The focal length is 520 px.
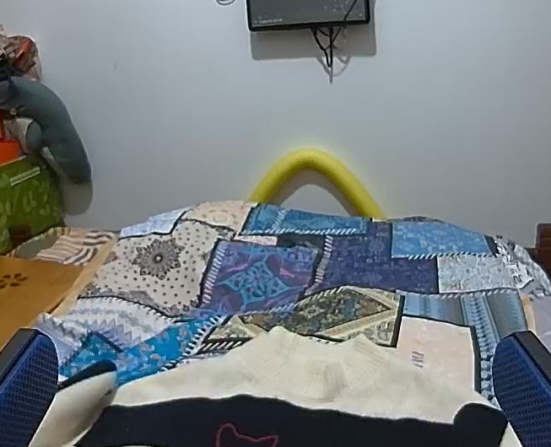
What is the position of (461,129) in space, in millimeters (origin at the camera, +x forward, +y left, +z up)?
(1666, -631, 312)

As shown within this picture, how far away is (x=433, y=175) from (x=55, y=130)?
1.373m

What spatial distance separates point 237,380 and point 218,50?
1432 mm

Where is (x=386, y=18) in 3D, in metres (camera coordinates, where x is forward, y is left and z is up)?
(1.589, -0.367, 0.665)

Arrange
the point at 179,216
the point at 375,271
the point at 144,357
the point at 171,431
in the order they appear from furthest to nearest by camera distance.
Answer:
the point at 179,216
the point at 375,271
the point at 144,357
the point at 171,431

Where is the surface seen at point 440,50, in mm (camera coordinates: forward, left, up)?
(1589, -546, 565)

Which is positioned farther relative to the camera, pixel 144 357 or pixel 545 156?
pixel 545 156

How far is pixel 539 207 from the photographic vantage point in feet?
5.580

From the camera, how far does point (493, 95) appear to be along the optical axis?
160.6 cm

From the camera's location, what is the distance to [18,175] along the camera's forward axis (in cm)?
173.0

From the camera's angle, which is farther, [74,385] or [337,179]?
[337,179]

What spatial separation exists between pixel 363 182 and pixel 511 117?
569 mm

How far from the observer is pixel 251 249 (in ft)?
3.275

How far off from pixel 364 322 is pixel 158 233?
1.796 ft

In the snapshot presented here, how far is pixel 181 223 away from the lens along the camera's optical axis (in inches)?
41.96

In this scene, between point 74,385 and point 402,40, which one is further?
point 402,40

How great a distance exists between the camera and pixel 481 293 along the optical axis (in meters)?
0.746

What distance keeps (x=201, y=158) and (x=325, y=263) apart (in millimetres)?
1041

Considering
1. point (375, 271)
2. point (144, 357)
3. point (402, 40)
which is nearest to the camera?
point (144, 357)

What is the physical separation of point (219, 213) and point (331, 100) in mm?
780

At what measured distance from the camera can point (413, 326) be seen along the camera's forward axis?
2.053 feet

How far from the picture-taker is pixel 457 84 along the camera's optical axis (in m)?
1.617

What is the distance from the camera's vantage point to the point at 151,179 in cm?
193.9
